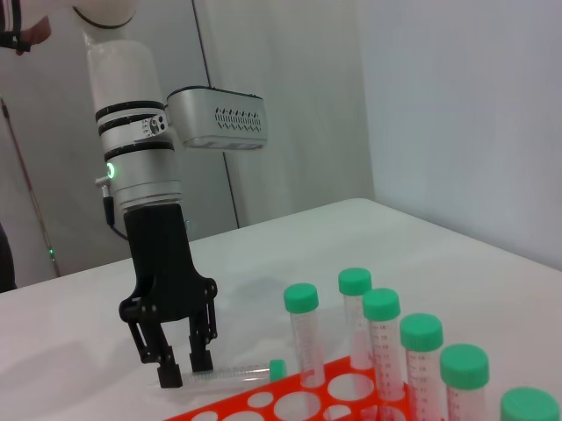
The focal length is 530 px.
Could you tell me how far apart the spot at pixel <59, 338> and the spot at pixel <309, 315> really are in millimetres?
Roughly 406mm.
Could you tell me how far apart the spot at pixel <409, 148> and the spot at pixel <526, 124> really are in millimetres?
Roughly 237mm.
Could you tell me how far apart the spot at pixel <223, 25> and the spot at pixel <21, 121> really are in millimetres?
Roughly 749mm.
